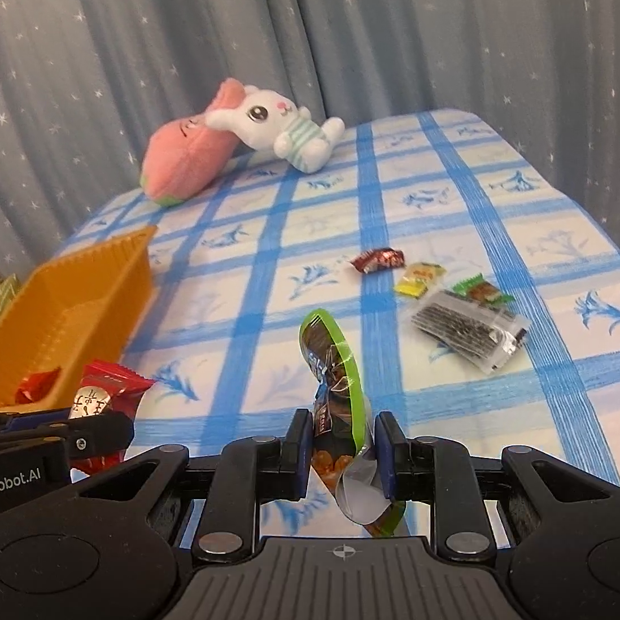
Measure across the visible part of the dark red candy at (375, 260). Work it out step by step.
Actual size ≈ 4.9 cm
Edge pixels: (351, 265), (403, 255)
Size in the image = √((403 - 351)² + (265 - 255)²) = 53 px
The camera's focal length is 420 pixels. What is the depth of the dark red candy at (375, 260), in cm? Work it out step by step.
Depth = focal length × actual size / size in the image = 420 × 4.9 / 53 = 38.8 cm
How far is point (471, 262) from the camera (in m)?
0.36
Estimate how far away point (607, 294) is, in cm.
28.9
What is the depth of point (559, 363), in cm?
25.8
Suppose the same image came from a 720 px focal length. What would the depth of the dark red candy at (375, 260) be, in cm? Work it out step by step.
Depth = focal length × actual size / size in the image = 720 × 4.9 / 53 = 66.6 cm
